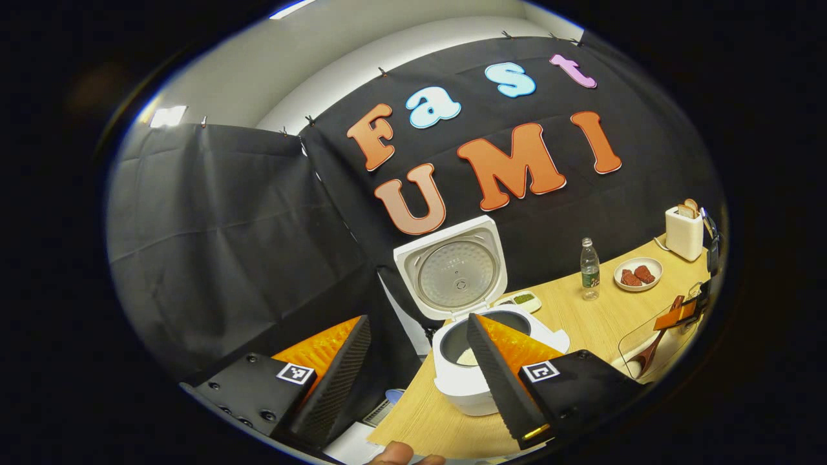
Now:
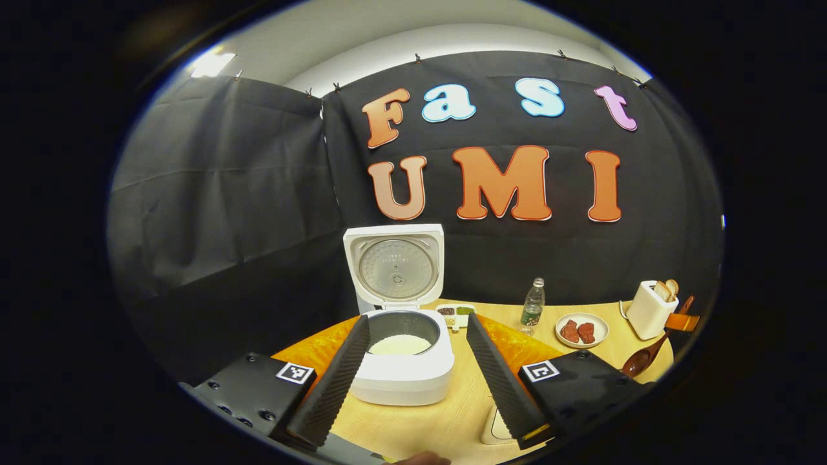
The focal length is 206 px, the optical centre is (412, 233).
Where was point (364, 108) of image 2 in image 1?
[349, 133]
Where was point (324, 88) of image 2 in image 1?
[297, 125]
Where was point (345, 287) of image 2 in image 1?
[388, 315]
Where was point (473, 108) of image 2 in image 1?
[457, 105]
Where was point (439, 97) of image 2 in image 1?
[420, 102]
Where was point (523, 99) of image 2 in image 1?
[498, 85]
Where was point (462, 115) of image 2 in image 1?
[450, 113]
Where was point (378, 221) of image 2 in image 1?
[405, 241]
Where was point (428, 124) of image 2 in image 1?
[421, 131]
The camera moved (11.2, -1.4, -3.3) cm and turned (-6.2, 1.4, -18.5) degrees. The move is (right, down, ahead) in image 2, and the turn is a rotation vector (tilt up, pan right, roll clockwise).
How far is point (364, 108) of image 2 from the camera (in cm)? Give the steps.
Same point in image 1: (349, 133)
Lens distortion: too large to triangulate
Depth ≈ 90.8 cm
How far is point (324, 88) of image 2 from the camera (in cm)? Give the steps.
Same point in image 1: (297, 125)
Lens distortion: too large to triangulate
Depth ≈ 96.7 cm
